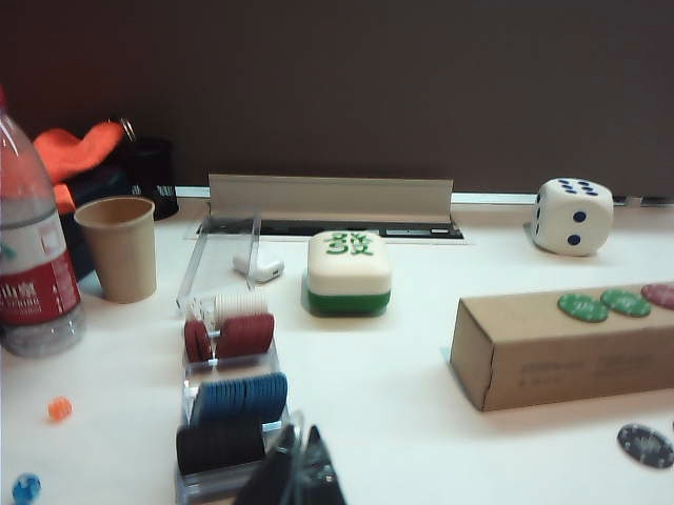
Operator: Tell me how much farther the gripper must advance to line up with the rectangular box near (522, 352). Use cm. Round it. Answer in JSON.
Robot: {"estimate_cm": 22}
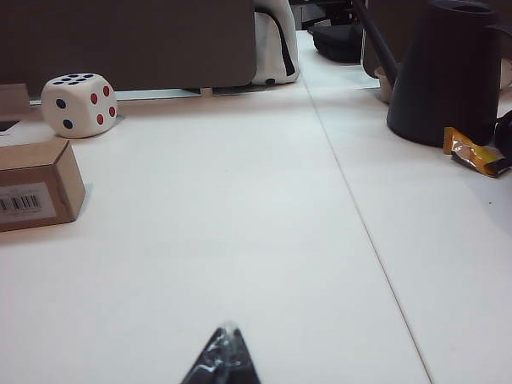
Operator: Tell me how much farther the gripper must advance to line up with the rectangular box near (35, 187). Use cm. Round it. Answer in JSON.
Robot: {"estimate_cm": 25}
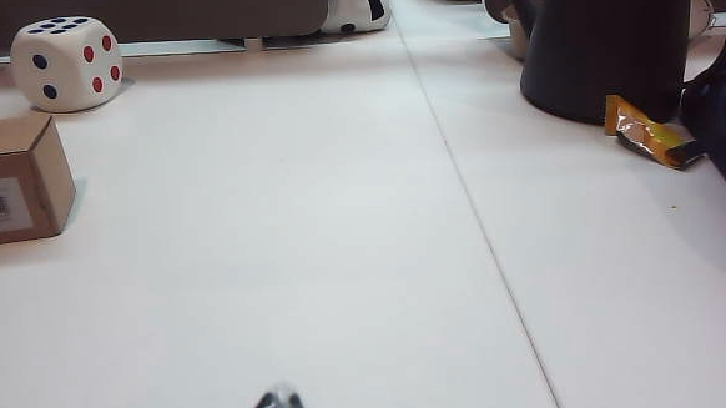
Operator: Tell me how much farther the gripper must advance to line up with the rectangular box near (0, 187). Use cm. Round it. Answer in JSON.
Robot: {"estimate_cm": 25}
